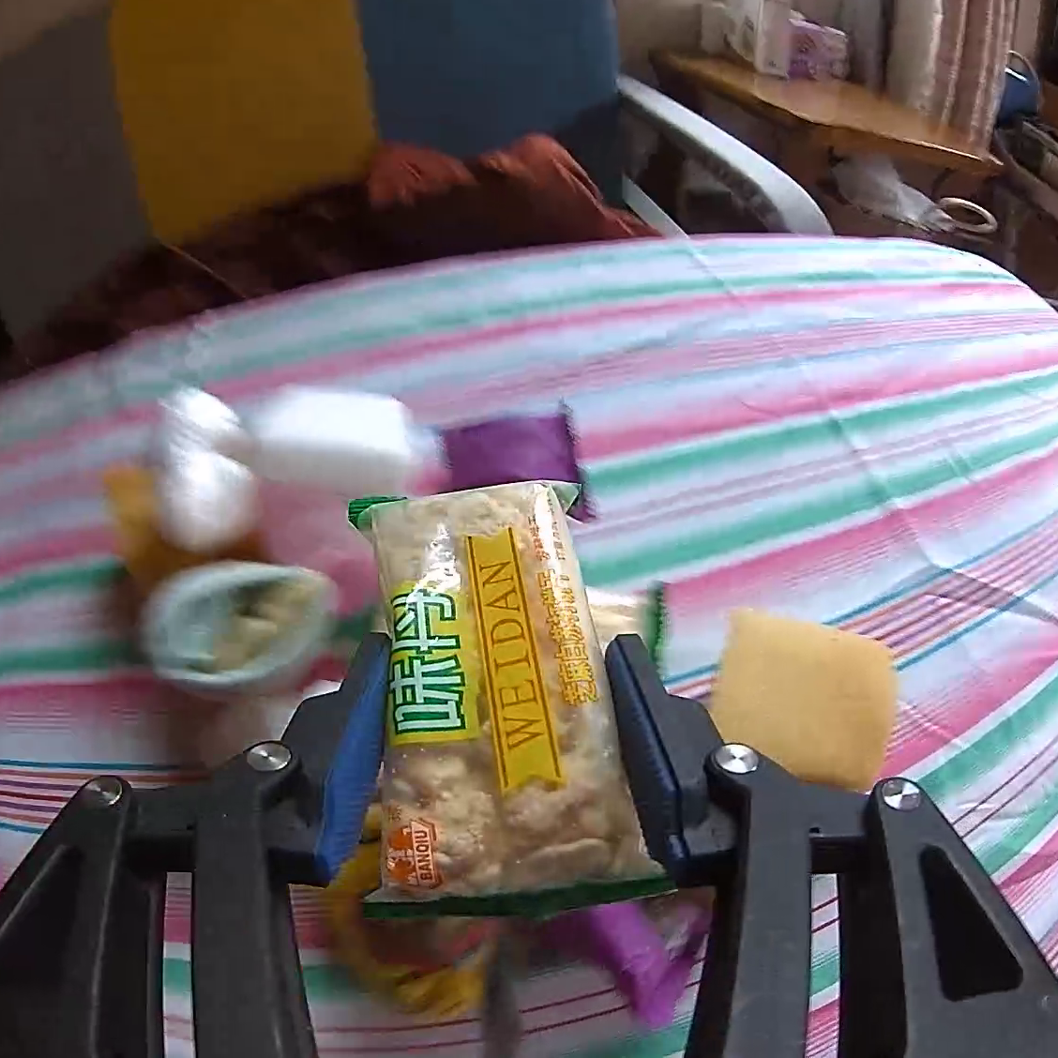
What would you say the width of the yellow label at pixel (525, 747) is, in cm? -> about 1.1 cm
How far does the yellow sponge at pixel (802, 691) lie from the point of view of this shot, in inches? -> about 6.2 in
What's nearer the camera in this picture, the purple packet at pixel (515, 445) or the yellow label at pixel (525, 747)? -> the yellow label
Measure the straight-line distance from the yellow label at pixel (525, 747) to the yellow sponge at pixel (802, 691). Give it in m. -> about 0.112 m
